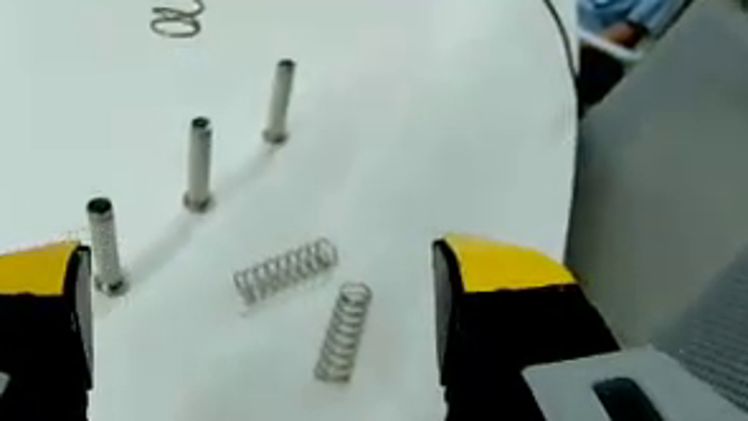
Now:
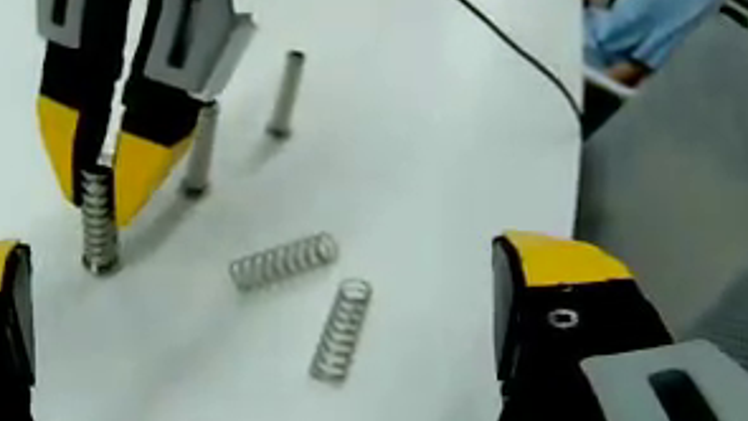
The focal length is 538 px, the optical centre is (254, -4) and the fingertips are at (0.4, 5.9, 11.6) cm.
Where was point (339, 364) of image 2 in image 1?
[343, 365]
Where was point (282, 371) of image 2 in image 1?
[287, 375]
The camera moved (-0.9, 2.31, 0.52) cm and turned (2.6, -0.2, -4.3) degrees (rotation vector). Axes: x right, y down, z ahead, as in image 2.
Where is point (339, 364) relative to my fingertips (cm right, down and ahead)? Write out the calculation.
Same point in image 1: (343, 365)
Lens distortion: too large to triangulate
Depth by eye ≈ 18.7 cm
Right of the camera ≈ 3.6 cm
Down from the camera ≈ 15.6 cm
Offset = (right, down, depth) - fingertips = (3.6, 15.6, 18.7) - (0.4, 5.9, 11.6) = (3.2, 9.7, 7.1) cm
Would the fingertips close on that exact spot? no
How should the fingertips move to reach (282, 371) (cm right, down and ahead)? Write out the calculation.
Same point in image 1: (287, 375)
Lens distortion: too large to triangulate
Depth by eye ≈ 18.4 cm
Right of the camera ≈ 1.2 cm
Down from the camera ≈ 15.6 cm
Offset = (right, down, depth) - fingertips = (1.2, 15.6, 18.4) - (0.4, 5.9, 11.6) = (0.8, 9.7, 6.8) cm
Would the fingertips close on that exact spot? no
